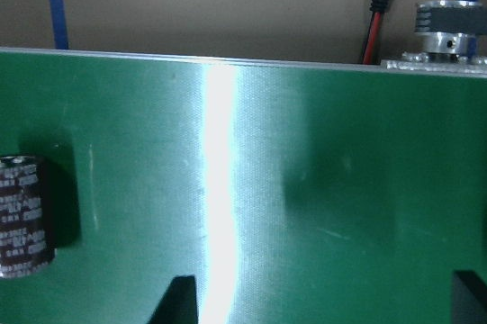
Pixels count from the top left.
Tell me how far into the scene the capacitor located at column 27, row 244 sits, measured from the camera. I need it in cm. 19.3
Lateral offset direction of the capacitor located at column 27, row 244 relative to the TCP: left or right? left
